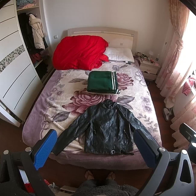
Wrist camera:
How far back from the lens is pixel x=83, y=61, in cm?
Estimated at 141.1 cm.
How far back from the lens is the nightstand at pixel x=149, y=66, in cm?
Estimated at 172.6 cm.
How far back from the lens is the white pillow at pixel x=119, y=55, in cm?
Estimated at 165.8 cm.
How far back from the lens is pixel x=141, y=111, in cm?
Estimated at 98.1 cm.
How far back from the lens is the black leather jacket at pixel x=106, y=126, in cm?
Estimated at 84.7 cm.
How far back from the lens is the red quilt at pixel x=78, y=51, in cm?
Estimated at 144.9 cm.
